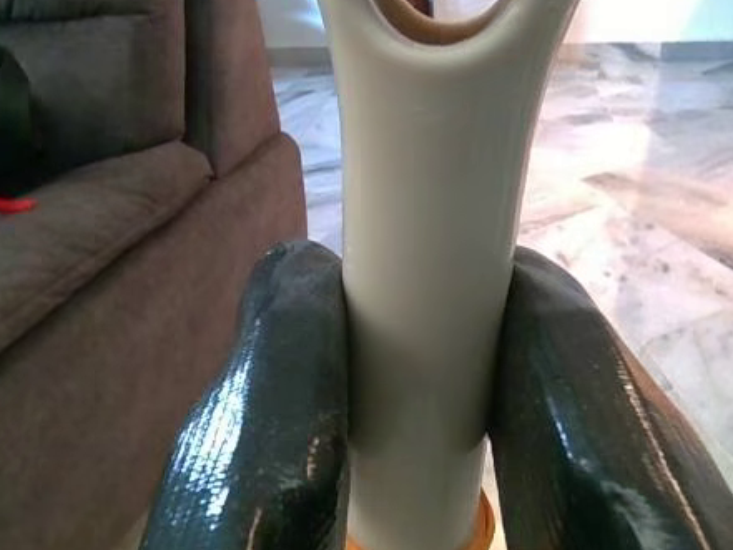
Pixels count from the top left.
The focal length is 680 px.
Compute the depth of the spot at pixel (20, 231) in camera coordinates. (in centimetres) 75.2 centimetres
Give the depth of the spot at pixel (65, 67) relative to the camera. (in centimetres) 84.0 centimetres
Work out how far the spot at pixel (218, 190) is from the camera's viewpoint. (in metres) 0.953 metres
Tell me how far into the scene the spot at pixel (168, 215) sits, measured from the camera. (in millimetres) 864 millimetres
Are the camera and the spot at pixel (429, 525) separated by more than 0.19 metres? nope
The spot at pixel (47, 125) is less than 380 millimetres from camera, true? nope
